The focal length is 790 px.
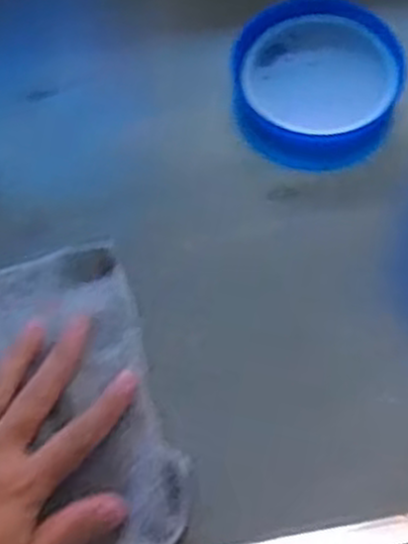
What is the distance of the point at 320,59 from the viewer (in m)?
0.566

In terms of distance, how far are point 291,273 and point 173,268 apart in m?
0.084

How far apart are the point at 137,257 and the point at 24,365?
9.8cm

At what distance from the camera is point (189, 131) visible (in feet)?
1.908

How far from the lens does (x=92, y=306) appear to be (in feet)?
1.686

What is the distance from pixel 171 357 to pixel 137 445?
0.198ft

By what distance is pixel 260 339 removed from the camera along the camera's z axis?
0.542 metres

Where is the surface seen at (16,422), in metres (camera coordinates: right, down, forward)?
(-0.102, 0.081, 0.460)

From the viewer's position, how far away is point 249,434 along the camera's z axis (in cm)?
52.8

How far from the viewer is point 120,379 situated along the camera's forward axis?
1.596ft

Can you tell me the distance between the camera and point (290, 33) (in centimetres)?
57.0

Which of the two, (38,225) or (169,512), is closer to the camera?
(169,512)

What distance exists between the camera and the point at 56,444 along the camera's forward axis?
0.457 m

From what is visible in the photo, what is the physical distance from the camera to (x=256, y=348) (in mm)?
541

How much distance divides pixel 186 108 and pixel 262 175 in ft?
0.321

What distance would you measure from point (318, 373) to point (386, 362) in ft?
0.167

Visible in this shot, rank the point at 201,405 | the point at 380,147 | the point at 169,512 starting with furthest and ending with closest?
1. the point at 380,147
2. the point at 201,405
3. the point at 169,512

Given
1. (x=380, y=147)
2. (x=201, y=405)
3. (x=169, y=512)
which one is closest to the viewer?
(x=169, y=512)

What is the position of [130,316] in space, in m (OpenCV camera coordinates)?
(-0.046, 0.027, 0.514)

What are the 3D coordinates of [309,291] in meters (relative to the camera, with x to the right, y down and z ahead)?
(0.074, 0.013, 0.557)

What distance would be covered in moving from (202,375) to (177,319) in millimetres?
38
